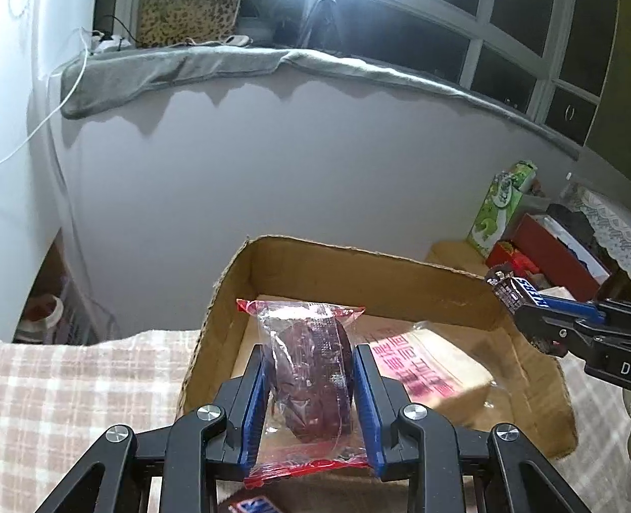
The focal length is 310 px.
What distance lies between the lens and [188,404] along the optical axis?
13.3 cm

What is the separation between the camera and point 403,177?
0.701 meters

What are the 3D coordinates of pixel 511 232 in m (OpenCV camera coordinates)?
(0.577, -0.079, 0.788)

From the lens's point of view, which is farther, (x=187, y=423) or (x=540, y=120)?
(x=540, y=120)

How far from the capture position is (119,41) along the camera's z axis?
525mm

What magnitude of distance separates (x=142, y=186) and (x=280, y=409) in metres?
0.568

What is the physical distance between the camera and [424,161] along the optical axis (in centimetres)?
69.0

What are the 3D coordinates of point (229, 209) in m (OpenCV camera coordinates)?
(-0.176, -0.098, 0.620)

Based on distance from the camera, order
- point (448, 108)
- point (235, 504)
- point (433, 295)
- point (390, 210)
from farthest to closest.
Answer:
point (390, 210), point (448, 108), point (433, 295), point (235, 504)

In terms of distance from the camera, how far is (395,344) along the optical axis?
200 mm

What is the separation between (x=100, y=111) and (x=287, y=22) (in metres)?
0.815

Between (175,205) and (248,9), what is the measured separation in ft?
2.715

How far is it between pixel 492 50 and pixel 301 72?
1.489 m

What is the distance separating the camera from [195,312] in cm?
76.4

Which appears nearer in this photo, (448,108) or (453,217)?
(448,108)

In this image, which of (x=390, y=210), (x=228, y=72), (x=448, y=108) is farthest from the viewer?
(x=390, y=210)

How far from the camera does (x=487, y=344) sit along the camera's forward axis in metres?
0.266

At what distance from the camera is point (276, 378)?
0.101 meters

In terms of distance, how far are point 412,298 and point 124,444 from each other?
249mm

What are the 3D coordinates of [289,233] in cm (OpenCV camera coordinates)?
(-5.9, -5.2, 70.3)

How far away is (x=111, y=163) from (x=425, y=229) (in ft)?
2.579

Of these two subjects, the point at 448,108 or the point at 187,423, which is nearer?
the point at 187,423

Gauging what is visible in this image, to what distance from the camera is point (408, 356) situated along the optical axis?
194mm
